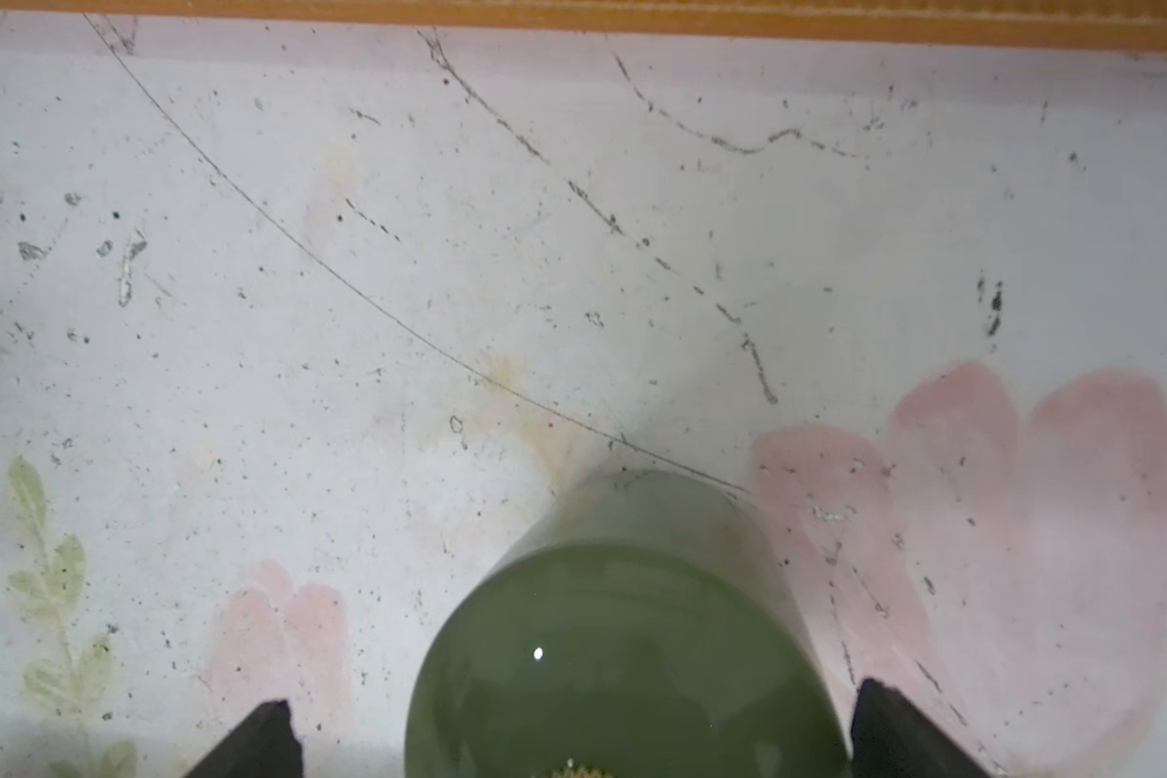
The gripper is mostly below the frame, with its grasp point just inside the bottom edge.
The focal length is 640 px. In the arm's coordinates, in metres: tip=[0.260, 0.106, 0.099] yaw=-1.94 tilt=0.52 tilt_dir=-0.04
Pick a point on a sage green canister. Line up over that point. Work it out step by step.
Sage green canister: pixel (627, 751)
Spot straight below the gripper: (575, 733)
Gap right in the picture ≈ 0.008 m
Gap up in the picture ≈ 0.001 m
Picture right, in the arm's axes = (cos(yaw), sin(yaw)) = (cos(-1.94), sin(-1.94)) = (-0.361, -0.933)
Picture up, in the arm's axes = (-sin(yaw), cos(yaw)) = (0.933, -0.361)
Move = gap right * picture right + gap up * picture up = 0.008 * (-0.361, -0.933) + 0.001 * (0.933, -0.361) = (-0.002, -0.008) m
Goal = tip + move = (0.260, 0.106) + (-0.002, -0.008) = (0.258, 0.098) m
Distance to move = sqrt((-0.002)^2 + (-0.008)^2) = 0.008 m
Lined up to begin with (within 0.02 m)? 0.008 < 0.02, so yes
